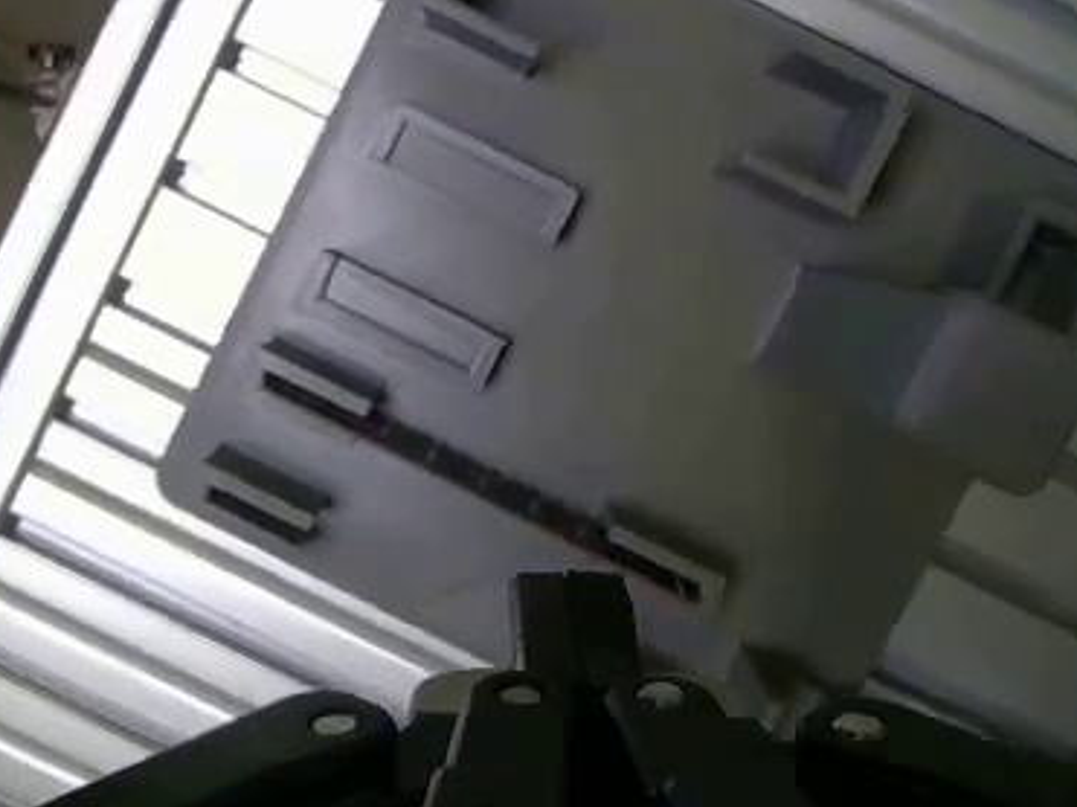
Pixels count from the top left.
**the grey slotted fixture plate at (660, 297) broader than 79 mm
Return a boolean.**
True

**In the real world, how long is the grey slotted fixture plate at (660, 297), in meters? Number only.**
0.217

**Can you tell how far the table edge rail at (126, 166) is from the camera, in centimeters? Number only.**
34.3

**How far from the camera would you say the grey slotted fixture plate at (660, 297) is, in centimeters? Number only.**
33.3

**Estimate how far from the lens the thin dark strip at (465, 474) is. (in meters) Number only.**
0.327

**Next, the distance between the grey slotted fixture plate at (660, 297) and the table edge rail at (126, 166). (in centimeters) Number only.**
16.3

